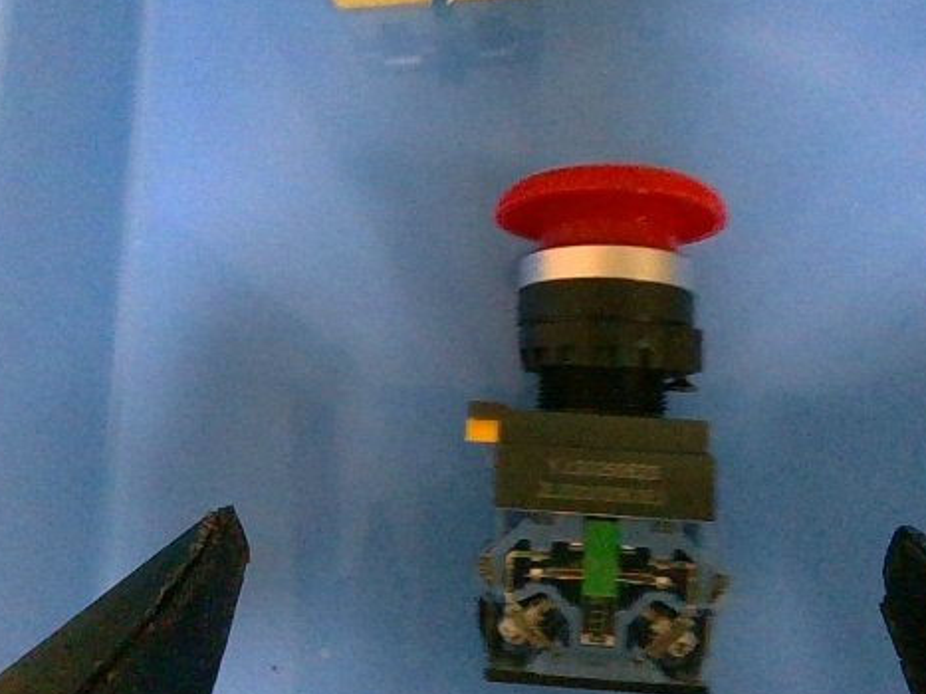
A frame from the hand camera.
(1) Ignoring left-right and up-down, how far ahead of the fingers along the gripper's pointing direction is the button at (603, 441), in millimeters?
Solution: roughly 15mm
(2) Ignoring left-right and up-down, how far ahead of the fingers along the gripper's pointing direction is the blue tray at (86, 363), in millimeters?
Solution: roughly 51mm
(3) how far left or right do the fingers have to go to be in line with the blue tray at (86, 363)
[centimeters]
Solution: 8.3cm to the left
